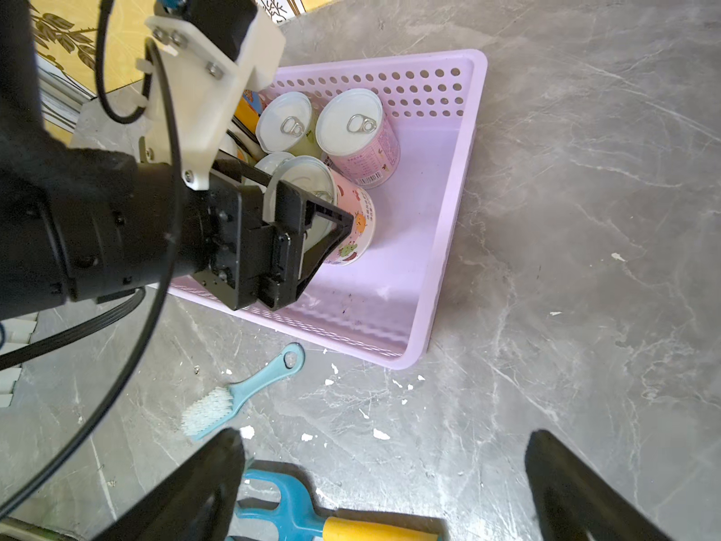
* **farther item, the surface at (145, 437) vs the basket @ (409, 244):** the surface at (145, 437)
* **farther item, the surface at (304, 451) vs the table @ (639, 235):** the surface at (304, 451)
* **farther item, the surface at (116, 460) vs the surface at (537, 245):** the surface at (116, 460)
* **farther item, the surface at (670, 268) vs the surface at (691, 49):** the surface at (691, 49)
* **the surface at (570, 346) range from camera:** 24.1 cm
